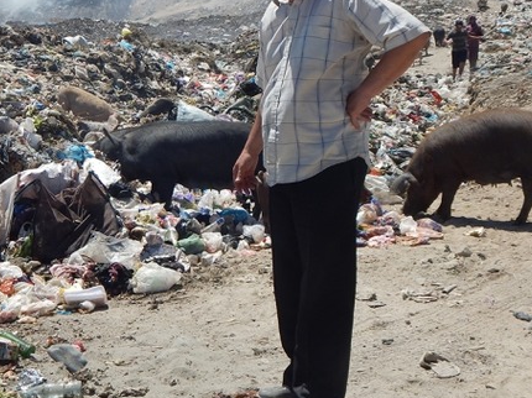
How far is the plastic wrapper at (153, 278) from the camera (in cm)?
609.8
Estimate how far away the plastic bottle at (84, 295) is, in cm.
571.1
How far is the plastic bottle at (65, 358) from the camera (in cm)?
463.7
